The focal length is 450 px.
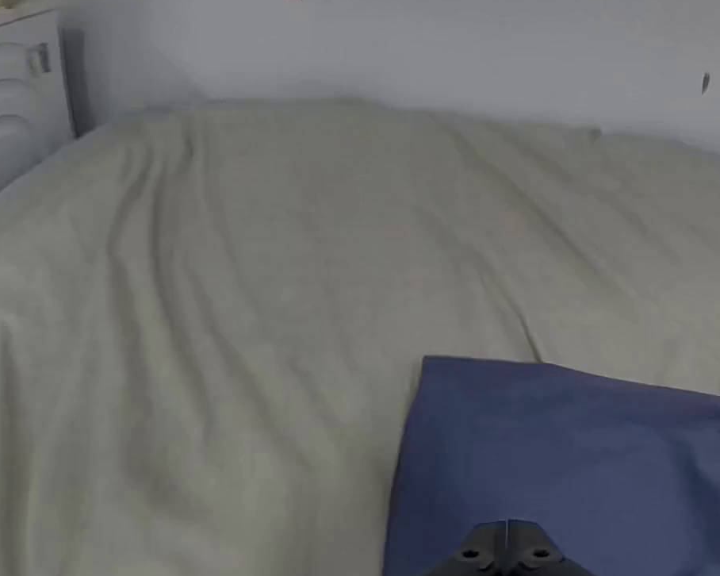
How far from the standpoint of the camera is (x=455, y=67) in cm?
91.4

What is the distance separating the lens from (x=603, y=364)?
291 mm

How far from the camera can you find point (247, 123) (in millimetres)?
804

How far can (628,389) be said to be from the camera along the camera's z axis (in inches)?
10.61

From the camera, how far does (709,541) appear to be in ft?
0.567

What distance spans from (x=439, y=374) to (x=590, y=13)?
2.987 ft

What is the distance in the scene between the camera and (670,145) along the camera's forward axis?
79.0cm

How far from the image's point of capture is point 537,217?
0.474 meters

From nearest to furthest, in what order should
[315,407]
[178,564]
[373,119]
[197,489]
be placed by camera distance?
[178,564], [197,489], [315,407], [373,119]

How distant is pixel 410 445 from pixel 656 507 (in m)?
0.152

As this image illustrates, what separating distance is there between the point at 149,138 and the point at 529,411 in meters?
0.791

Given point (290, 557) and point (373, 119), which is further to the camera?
point (373, 119)

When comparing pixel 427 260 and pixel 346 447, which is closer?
pixel 346 447

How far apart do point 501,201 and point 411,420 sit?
0.330 meters

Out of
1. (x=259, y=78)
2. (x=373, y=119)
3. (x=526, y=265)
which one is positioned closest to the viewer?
(x=526, y=265)

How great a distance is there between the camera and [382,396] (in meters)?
0.285

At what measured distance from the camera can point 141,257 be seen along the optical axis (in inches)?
16.87

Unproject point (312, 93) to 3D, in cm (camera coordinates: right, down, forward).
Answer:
(-13.2, -44.8, 101.0)

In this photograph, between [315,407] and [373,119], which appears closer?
[315,407]

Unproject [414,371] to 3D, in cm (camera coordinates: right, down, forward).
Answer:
(3.5, 5.6, 29.9)

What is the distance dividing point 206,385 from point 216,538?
4.30 inches

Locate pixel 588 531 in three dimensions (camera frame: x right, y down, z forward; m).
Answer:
(0.116, 0.132, 0.195)

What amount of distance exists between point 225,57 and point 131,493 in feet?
3.352
